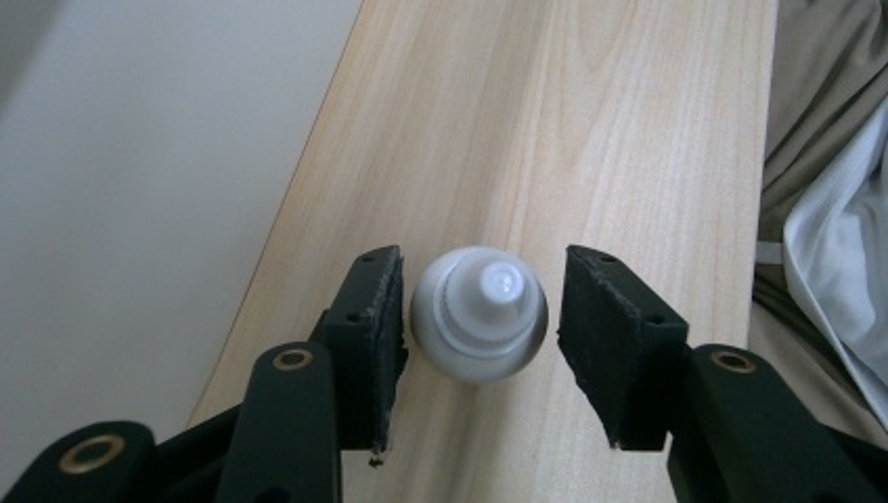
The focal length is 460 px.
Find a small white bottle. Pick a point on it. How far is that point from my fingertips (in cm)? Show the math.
Where the fingertips would meet: pixel (482, 282), depth: about 11.4 cm
Small white bottle: pixel (478, 311), depth: about 8.9 cm
Forward = object depth - fingertip depth = 8.9 - 11.4 = -2.5 cm
Right of the fingertips: about -0.3 cm
Down from the fingertips: about 0.4 cm
Straight-line distance = sqrt(forward^2 + right^2 + down^2) = sqrt((-2.5)^2 + (-0.3)^2 + 0.4^2) = 2.5 cm
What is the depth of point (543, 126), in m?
0.166
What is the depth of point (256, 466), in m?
0.050
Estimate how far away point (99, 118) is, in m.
0.069
